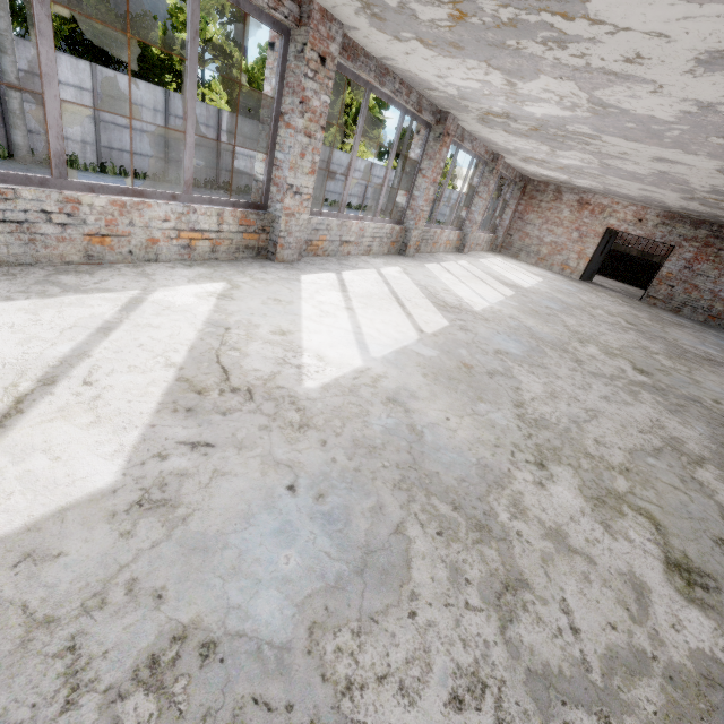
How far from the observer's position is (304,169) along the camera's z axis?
5371 millimetres

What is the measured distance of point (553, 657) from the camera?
5.12 feet

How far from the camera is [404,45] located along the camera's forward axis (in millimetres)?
4926

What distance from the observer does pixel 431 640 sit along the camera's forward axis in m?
1.49

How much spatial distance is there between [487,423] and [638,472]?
4.36 feet

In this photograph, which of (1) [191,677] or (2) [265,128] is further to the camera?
(2) [265,128]

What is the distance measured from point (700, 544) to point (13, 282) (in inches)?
224

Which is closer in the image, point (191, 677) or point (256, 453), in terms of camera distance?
point (191, 677)

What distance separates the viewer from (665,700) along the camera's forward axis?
1525 millimetres

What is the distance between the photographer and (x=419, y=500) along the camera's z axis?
2.15 m

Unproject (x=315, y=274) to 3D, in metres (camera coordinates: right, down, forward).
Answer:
(-0.75, -1.40, 5.77)

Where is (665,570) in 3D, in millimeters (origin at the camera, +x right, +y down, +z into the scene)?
(1819, 1250, 2168)

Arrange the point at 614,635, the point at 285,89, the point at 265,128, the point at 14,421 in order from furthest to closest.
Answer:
the point at 265,128 > the point at 285,89 > the point at 14,421 > the point at 614,635

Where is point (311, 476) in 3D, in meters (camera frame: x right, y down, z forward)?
(-0.29, 0.66, 2.09)

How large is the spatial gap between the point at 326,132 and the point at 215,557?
3417 cm

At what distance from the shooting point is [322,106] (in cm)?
512

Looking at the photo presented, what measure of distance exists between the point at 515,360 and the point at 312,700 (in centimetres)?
424

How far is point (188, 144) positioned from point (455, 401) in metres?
4.18

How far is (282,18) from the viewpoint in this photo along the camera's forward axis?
4.31m

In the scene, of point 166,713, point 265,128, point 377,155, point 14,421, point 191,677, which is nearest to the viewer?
point 166,713

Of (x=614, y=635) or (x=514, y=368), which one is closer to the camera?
(x=614, y=635)

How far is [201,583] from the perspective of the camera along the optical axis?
146 cm

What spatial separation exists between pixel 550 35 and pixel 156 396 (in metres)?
4.83
